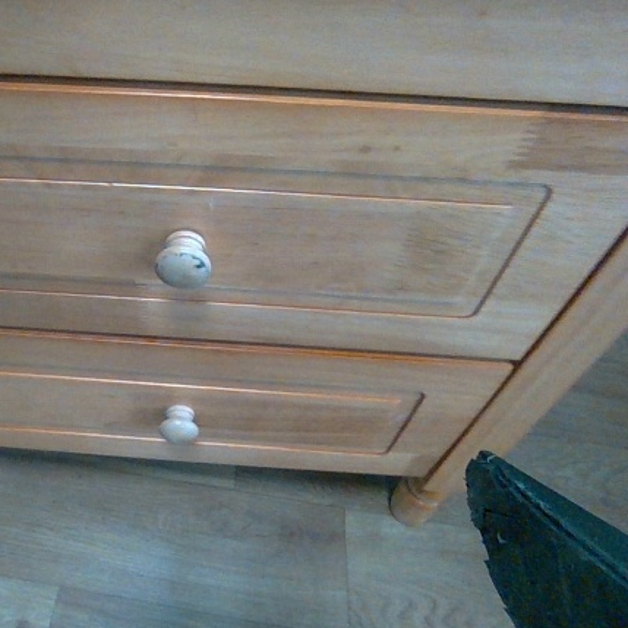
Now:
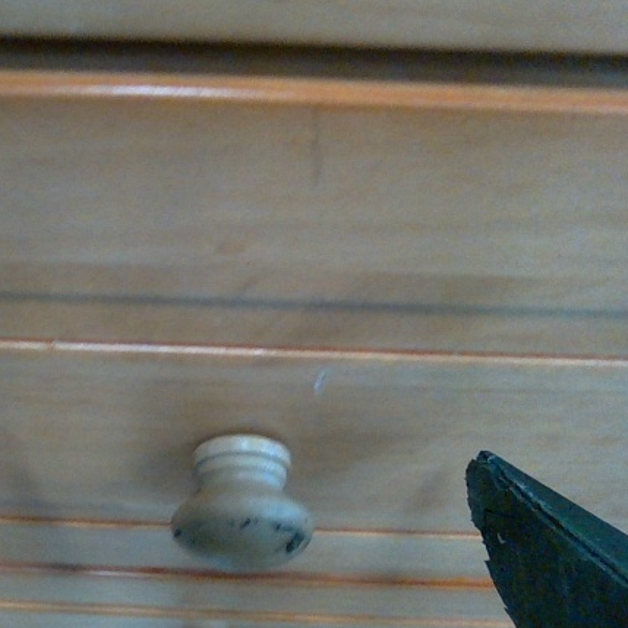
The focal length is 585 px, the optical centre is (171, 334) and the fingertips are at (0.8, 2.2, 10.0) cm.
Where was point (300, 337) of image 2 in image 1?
[202, 181]
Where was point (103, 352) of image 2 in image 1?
[129, 187]
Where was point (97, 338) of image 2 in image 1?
[127, 181]
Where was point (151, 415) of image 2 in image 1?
[148, 220]
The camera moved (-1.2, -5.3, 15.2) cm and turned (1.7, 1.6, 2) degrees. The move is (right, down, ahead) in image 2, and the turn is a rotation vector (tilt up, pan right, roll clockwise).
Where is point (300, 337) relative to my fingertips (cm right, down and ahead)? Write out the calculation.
Same point in image 1: (202, 181)
Lens distortion: small
Without the rotation = (202, 181) rotated by (-1.7, -1.6, -2) degrees = (180, 199)
Shift in y = 199 - 337 = -138 px
Pixels from centre = 199 - 334 = -135 px
Depth = (focal length * move down - pixels from centre * move ahead) / shift = (585 * (-5.3) - (-135) * 15.2) / (-138) = (-3100.5 - (-2052)) / (-138) = -1048.5 / (-138) = 7.6 cm
Right of the camera = (x - centre x) * depth / focal length = (300 - 171) * 7.6 / 585 = 1.7 cm
Down from the camera = (y - centre y) * depth / focal length = (337 - 334) * 7.6 / 585 = 0.0 cm
From the fingertips = (right, down, depth) - fingertips = (1.7, 0.0, 7.6) - (0.8, 2.2, 10.0) = (0.9, -2.2, -2.4) cm
Between the fingers? no
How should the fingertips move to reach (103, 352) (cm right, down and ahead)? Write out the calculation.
Same point in image 1: (129, 187)
Lens distortion: small
Without the rotation = (129, 187) rotated by (-1.7, -1.6, -2) degrees = (108, 207)
Shift in y = 207 - 352 = -145 px
Pixels from centre = 207 - 334 = -127 px
Depth = (focal length * move down - pixels from centre * move ahead) / shift = (585 * (-5.3) - (-127) * 15.2) / (-145) = (-3100.5 - (-1930.4)) / (-145) = -1170.1 / (-145) = 8.1 cm
Right of the camera = (x - centre x) * depth / focal length = (103 - 171) * 8.1 / 585 = -0.9 cm
Down from the camera = (y - centre y) * depth / focal length = (352 - 334) * 8.1 / 585 = 0.2 cm
From the fingertips = (right, down, depth) - fingertips = (-0.9, 0.2, 8.1) - (0.8, 2.2, 10.0) = (-1.7, -2.0, -1.9) cm
Between the fingers? no
